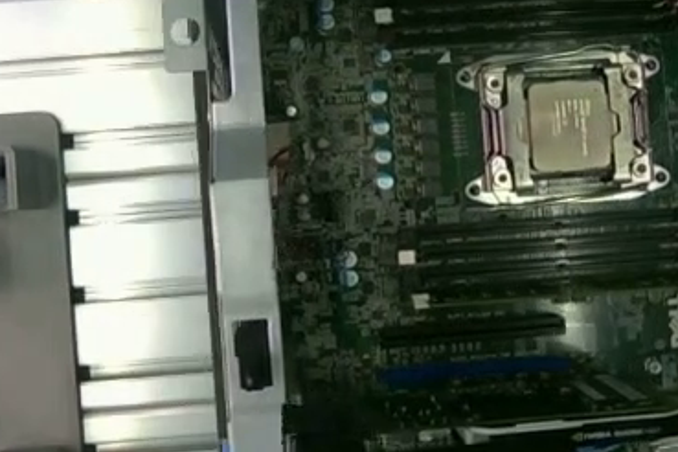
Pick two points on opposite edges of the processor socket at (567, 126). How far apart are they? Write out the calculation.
Physical span ≈ 8.1 cm
Endpoints: (484, 133), (647, 120)
Span in pixels = √((647 − 484)² + (133 − 120)²) = 164 px
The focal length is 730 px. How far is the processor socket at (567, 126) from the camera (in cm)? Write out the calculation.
Distance from the camera = focal length × physical span ÷ span in pixels = 730 × 8.1 ÷ 164 = 36.1 cm
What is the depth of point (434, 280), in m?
0.353
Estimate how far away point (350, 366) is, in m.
0.354
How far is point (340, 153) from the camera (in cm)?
35.8
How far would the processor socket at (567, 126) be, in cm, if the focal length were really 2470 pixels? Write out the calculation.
Distance from the camera = focal length × physical span ÷ span in pixels = 2470 × 8.1 ÷ 164 = 122.0 cm
